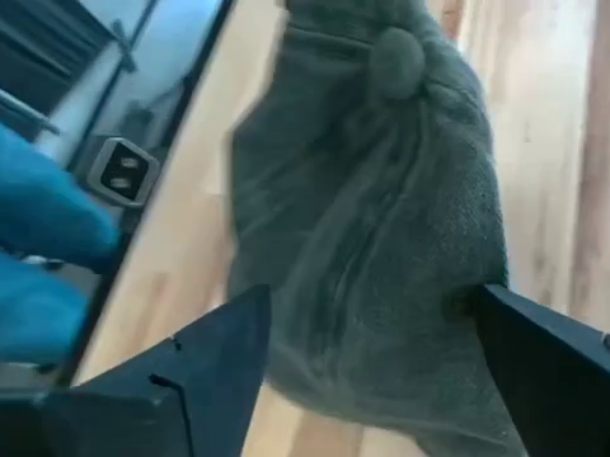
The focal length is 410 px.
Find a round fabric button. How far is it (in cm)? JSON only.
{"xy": [398, 52], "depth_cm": 11.3}
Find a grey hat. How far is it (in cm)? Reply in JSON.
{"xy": [369, 229], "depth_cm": 11.6}
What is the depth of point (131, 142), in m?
0.33
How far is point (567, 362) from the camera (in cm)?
7.0
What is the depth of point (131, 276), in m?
0.33
